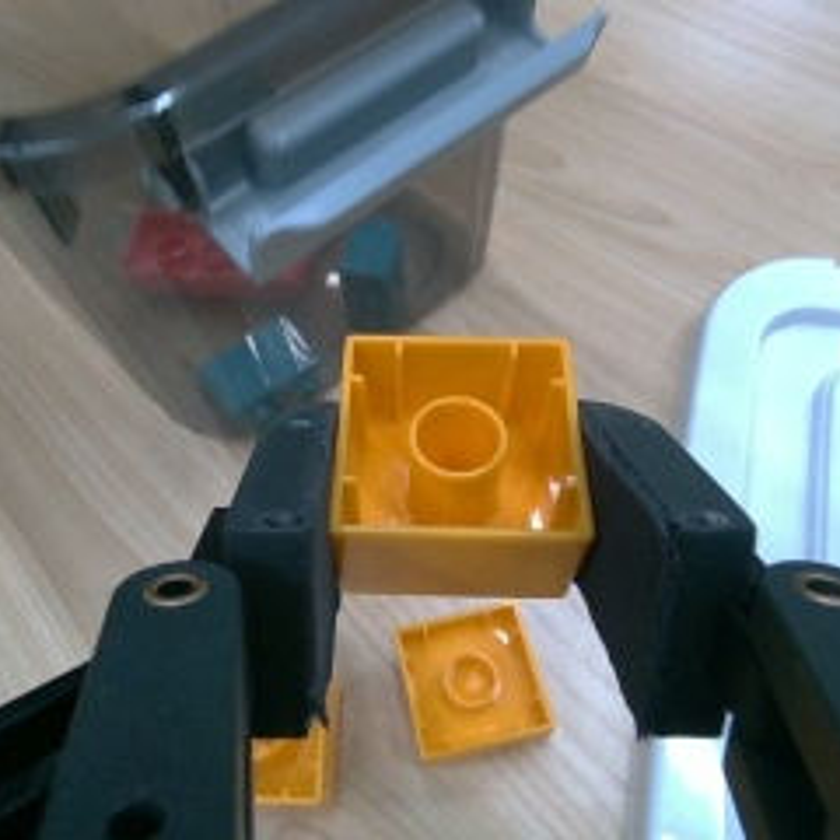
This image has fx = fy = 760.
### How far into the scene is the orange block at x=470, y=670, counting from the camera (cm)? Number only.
18.5

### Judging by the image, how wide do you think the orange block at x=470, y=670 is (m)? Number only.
0.032

